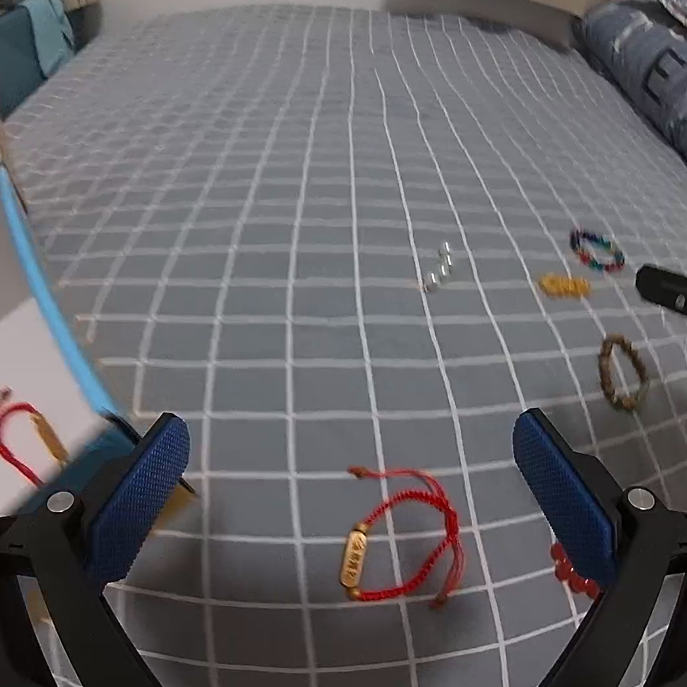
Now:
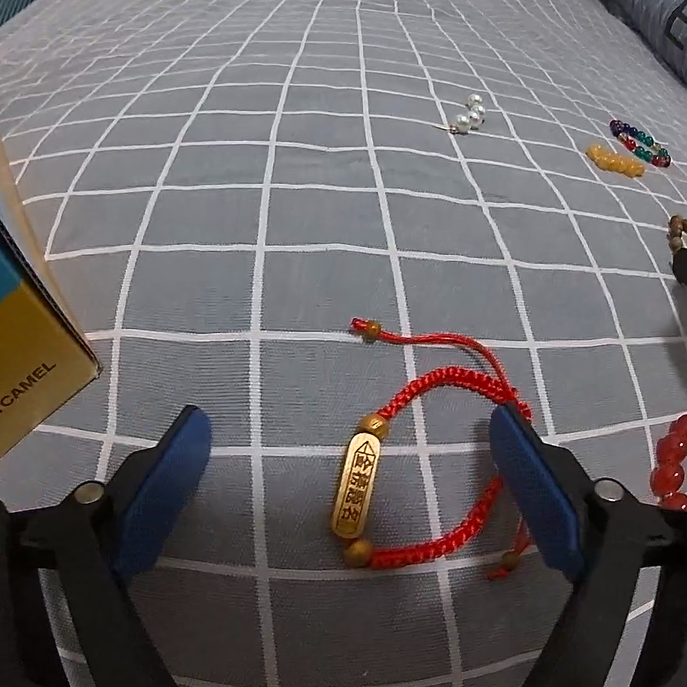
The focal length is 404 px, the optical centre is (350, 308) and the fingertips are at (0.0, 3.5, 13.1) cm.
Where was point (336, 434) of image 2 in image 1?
[340, 531]
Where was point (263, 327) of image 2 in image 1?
[297, 470]
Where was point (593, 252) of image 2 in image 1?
[523, 392]
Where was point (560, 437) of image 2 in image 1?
[480, 526]
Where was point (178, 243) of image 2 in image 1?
[234, 410]
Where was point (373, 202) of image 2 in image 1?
[362, 375]
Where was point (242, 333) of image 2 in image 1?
[284, 473]
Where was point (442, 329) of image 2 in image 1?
[405, 466]
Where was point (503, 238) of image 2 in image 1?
[453, 393]
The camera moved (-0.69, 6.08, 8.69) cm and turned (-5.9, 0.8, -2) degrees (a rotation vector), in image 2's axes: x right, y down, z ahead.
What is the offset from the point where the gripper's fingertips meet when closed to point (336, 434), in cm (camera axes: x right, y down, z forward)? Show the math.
Same point in image 1: (340, 531)
Lens distortion: too large to triangulate
Depth by eye ≈ 11.4 cm
Right of the camera = (x − centre x) × depth ÷ focal length = (336 − 350) × 11.4 ÷ 404 = -0.4 cm
Down from the camera = (y − centre y) × depth ÷ focal length = (434 − 308) × 11.4 ÷ 404 = 3.6 cm
Offset = (right, down, depth) − fingertips = (-0.4, 3.6, 11.4) − (0.0, 3.5, 13.1) = (-0.4, 0.1, -1.7) cm
If I closed now, would that point be between the fingertips? yes
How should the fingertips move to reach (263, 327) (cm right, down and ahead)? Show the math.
Same point in image 1: (297, 470)
Lens distortion: too large to triangulate
Depth by eye ≈ 12.9 cm
Right of the camera = (x − centre x) × depth ÷ focal length = (263 − 350) × 12.9 ÷ 404 = -2.8 cm
Down from the camera = (y − centre y) × depth ÷ focal length = (327 − 308) × 12.9 ÷ 404 = 0.6 cm
Offset = (right, down, depth) − fingertips = (-2.8, 0.6, 12.9) − (0.0, 3.5, 13.1) = (-2.8, -2.9, -0.2) cm
If I closed now, would that point be between the fingertips? no
